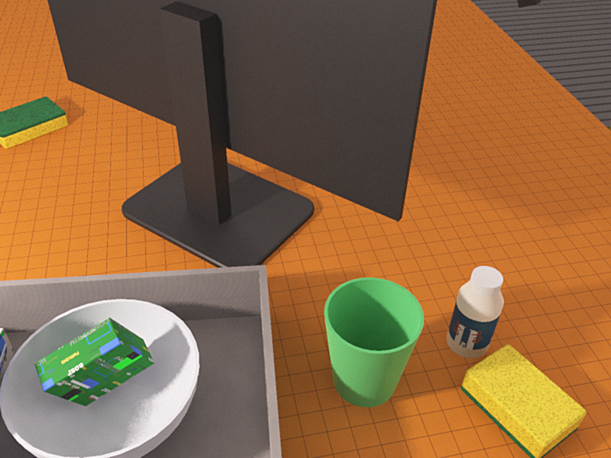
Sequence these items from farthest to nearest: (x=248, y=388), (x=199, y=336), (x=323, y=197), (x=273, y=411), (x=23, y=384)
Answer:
(x=323, y=197) → (x=199, y=336) → (x=248, y=388) → (x=23, y=384) → (x=273, y=411)

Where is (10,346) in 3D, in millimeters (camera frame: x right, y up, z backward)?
(-304, -121, -634)

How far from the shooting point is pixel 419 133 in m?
0.984

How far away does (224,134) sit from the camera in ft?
2.376

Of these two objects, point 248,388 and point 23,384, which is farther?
point 248,388

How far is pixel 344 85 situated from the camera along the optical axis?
1.925 ft

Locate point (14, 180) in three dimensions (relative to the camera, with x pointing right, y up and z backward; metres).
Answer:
(-0.413, 0.068, -0.871)

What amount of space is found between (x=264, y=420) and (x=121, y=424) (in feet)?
0.440

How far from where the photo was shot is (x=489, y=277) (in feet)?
1.983

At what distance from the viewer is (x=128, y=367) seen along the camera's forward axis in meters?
0.576

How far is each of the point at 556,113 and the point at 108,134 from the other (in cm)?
73.8

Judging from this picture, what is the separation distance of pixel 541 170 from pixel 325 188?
0.405 meters

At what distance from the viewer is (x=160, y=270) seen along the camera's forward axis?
0.744m

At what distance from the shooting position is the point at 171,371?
60.7 centimetres

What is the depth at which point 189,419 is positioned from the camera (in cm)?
59.1

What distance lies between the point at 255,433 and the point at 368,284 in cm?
17.8

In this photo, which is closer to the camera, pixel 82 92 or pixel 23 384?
pixel 23 384
